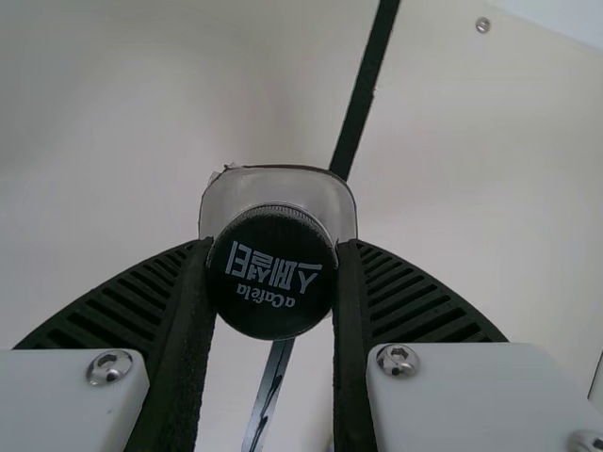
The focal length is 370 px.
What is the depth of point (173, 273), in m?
0.103
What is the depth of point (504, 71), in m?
0.337
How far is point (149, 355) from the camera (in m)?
0.073
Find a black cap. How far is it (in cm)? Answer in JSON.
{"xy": [273, 258], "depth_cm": 10.5}
